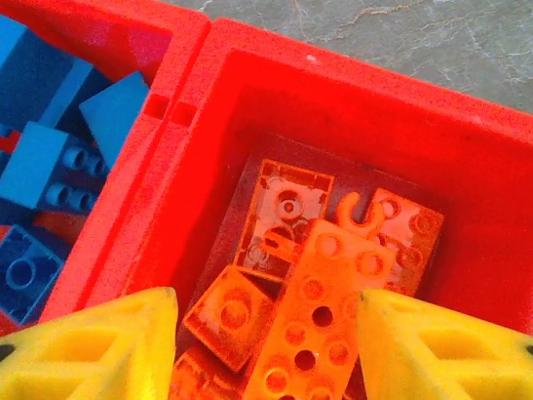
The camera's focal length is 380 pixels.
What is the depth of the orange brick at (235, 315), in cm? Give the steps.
Actual size ≈ 3.1 cm
Edge pixels: (207, 346), (260, 289)
Apparent size = sqrt((260 - 207)^2 + (346 - 289)^2) = 78 px
Distance = focal length * actual size / apparent size = 380 * 3.1 / 78 = 15.1 cm
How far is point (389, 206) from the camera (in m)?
0.17
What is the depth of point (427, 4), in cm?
20.3
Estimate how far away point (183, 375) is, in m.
0.15
